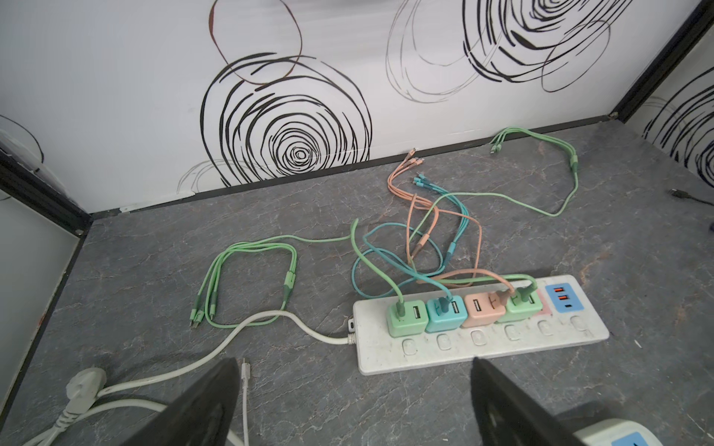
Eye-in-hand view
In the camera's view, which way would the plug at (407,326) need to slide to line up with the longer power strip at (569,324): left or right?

right

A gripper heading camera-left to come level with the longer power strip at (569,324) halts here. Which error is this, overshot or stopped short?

overshot

